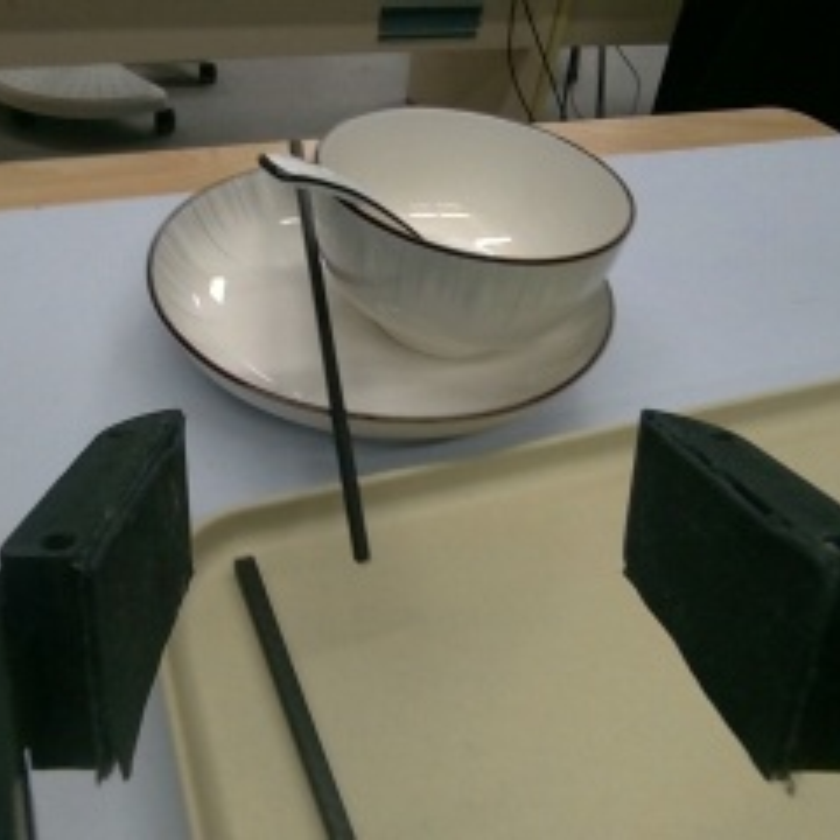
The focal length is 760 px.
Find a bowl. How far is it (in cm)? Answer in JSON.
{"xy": [512, 201], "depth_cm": 31.1}
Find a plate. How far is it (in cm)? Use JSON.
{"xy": [229, 274], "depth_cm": 32.2}
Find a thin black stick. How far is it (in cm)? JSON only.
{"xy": [337, 400], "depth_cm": 23.1}
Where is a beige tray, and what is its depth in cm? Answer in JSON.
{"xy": [516, 719], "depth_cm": 19.8}
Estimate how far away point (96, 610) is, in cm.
6.9
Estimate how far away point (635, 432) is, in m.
0.269
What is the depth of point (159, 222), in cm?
37.0
